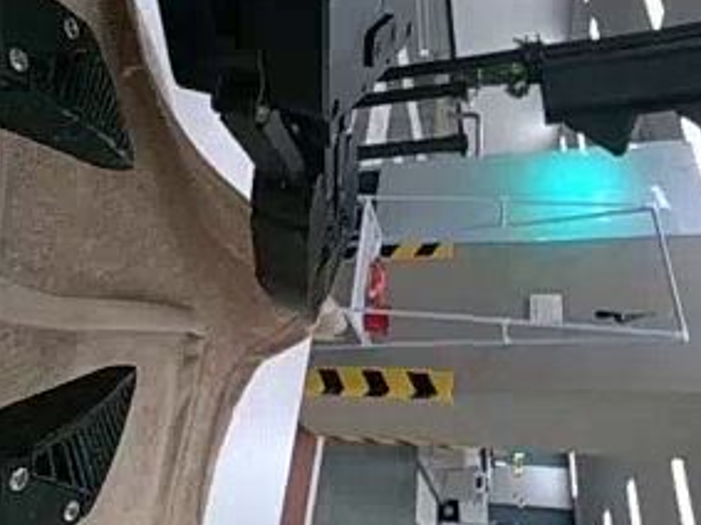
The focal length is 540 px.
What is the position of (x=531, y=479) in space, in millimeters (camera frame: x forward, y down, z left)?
(11689, 4690, -3897)

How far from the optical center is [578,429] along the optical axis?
7.429ft

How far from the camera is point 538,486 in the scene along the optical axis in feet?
38.12

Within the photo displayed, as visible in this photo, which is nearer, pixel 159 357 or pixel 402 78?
pixel 159 357

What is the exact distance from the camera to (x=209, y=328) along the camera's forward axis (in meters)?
0.32

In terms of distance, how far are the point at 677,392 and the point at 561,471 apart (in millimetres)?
11126

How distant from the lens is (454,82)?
90.40 inches

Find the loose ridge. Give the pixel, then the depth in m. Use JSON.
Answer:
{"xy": [85, 315], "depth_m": 0.247}

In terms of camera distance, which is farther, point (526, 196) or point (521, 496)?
point (521, 496)

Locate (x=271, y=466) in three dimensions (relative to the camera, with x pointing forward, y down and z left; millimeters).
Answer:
(471, 181, 70)

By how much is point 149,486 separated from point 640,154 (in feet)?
8.99

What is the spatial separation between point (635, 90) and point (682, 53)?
179mm

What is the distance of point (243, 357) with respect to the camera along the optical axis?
1.104 feet

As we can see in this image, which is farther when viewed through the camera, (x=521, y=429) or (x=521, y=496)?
(x=521, y=496)

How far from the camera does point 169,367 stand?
310 mm

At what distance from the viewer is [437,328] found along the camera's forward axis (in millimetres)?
2219

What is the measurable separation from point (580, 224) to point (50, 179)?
2409 millimetres

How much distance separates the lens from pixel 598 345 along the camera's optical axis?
2025mm
